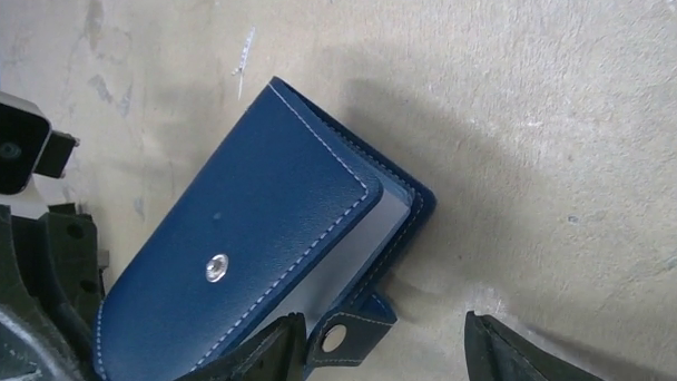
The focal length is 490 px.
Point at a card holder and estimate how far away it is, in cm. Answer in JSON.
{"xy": [296, 215], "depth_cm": 13.3}
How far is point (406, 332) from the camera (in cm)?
19.0
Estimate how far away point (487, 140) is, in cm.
15.6
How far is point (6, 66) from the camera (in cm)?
49.8
